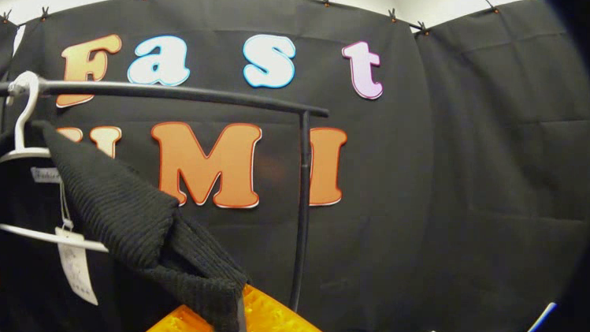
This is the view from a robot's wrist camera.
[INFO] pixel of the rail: (158,91)
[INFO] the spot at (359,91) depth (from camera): 100.7 cm
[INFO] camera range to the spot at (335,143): 96.9 cm
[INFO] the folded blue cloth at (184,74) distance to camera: Not in this picture
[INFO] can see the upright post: True
